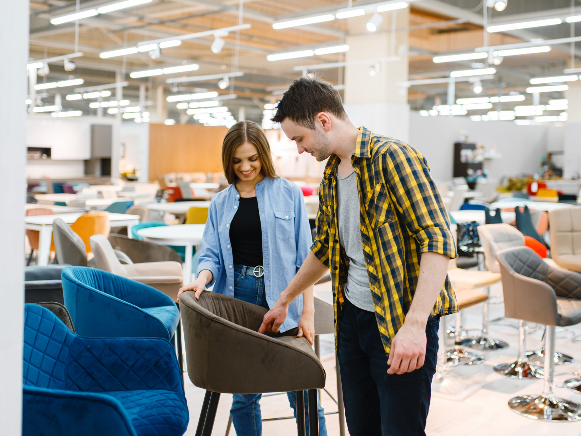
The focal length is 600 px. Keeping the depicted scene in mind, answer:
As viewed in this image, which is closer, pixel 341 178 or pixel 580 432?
pixel 341 178

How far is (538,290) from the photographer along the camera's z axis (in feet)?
10.7

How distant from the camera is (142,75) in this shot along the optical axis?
50.0 feet

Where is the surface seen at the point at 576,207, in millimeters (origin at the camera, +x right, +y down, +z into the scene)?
(2116, -80, 4312)

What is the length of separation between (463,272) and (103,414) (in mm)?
3387

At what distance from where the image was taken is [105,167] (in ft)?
65.5

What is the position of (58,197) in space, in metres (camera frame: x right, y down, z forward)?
(-3.99, -0.36, 10.47)

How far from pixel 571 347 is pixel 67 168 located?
17.6 metres

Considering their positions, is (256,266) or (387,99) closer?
(256,266)

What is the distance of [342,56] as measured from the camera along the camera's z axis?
56.3ft

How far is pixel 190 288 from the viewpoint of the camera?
2088mm

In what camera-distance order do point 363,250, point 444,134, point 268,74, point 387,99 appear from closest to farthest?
point 363,250 < point 387,99 < point 444,134 < point 268,74

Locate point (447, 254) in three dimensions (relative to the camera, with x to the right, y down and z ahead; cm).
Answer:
(40, 9, 151)

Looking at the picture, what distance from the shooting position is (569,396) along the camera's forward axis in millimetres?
3676

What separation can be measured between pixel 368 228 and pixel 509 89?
69.7ft

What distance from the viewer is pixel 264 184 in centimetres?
241

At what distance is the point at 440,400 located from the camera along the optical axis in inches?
142

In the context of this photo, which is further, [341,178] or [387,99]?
[387,99]

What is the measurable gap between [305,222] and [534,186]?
12823mm

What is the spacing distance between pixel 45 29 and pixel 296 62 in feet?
26.0

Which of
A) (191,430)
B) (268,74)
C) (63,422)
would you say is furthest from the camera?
(268,74)

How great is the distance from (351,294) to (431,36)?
16.6 metres

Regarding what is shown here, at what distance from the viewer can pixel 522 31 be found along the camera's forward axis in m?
15.6
